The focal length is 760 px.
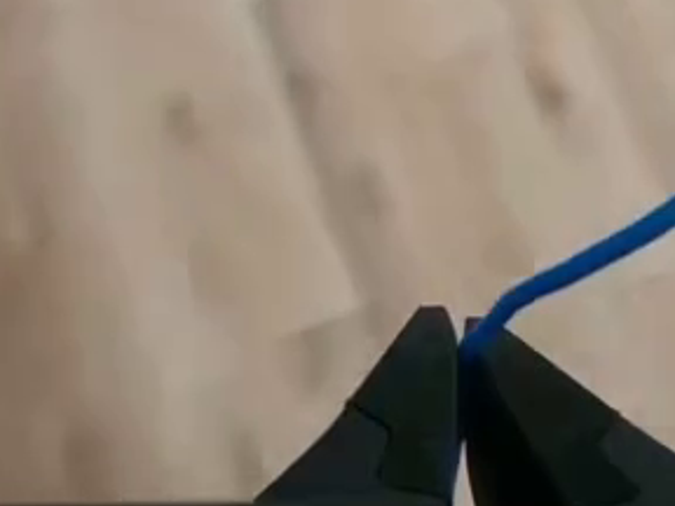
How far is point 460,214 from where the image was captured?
36.4 centimetres

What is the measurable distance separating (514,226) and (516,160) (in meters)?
0.04

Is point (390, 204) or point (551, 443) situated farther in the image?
point (390, 204)

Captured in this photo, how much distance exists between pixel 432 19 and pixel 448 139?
6.8 centimetres

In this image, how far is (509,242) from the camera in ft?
1.20

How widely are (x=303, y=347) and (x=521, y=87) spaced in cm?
18.0

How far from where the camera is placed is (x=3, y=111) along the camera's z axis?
0.33 metres

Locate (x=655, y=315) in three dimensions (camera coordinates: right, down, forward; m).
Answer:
(0.160, 0.031, 0.372)

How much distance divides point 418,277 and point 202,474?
4.95 inches

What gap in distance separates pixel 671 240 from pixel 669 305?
36 mm

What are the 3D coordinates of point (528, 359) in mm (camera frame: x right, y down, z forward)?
(22, 12, 88)

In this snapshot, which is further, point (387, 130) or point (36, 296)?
point (387, 130)

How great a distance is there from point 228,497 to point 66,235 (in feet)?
0.41

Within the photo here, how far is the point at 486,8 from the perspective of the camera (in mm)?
400

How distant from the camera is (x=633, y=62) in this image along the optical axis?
41.3 cm

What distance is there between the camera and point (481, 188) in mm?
370

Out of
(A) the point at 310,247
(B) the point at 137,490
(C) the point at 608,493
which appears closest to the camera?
(C) the point at 608,493

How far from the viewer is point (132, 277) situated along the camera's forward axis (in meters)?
0.33

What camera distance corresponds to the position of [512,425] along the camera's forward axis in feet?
0.25

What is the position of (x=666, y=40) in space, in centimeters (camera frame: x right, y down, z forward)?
(19.2, -12.3, 42.2)

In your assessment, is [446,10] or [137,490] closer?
[137,490]

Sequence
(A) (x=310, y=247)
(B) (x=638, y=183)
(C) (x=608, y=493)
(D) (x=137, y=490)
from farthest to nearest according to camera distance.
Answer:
(B) (x=638, y=183)
(A) (x=310, y=247)
(D) (x=137, y=490)
(C) (x=608, y=493)

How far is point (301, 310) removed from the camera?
336 millimetres
